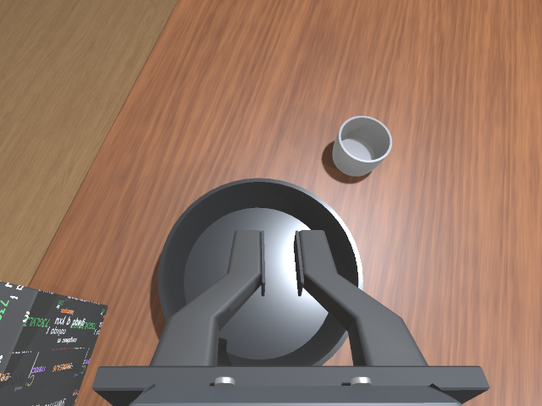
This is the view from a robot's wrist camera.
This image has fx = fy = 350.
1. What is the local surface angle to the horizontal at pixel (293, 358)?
70 degrees.
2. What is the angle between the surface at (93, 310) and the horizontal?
90 degrees.
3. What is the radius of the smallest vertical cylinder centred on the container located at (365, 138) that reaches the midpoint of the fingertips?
0.137m.
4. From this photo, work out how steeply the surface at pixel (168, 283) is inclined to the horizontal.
76 degrees.
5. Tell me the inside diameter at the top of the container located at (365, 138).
0.039m.
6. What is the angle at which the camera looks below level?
68 degrees.
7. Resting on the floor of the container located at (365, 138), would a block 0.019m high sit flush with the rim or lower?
Yes.
